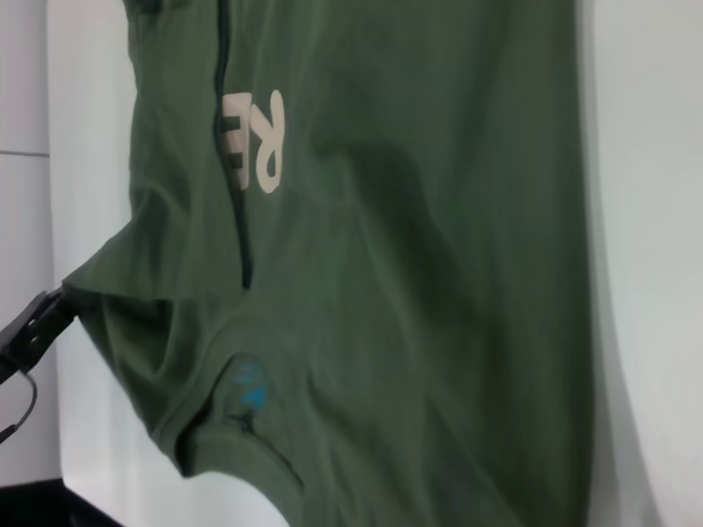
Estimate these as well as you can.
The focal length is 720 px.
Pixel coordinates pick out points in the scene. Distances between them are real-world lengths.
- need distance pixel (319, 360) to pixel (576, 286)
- Around 15.5 centimetres, point to point.
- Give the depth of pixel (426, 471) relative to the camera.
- That's 27.6 centimetres.
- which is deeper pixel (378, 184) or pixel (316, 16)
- The more distant is pixel (316, 16).
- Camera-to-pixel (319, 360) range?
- Somewhere near 34.6 centimetres.
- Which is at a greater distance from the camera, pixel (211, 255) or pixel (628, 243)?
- Pixel (211, 255), I'd say.
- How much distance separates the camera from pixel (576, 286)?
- It's 22.2 centimetres away.
